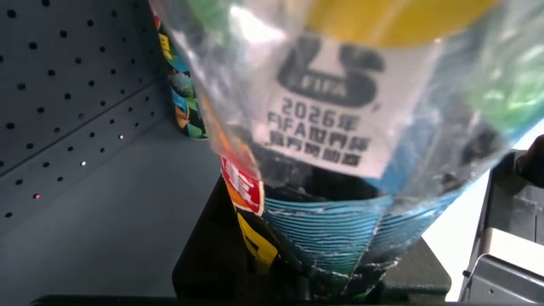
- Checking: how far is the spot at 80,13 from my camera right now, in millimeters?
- approx. 236 mm
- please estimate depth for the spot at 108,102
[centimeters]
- approx. 29.4 cm
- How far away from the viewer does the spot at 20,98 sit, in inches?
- approx. 8.9 in
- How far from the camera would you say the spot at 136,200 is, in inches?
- approx. 11.5 in
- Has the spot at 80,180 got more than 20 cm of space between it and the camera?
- yep
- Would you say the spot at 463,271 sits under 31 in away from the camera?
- yep
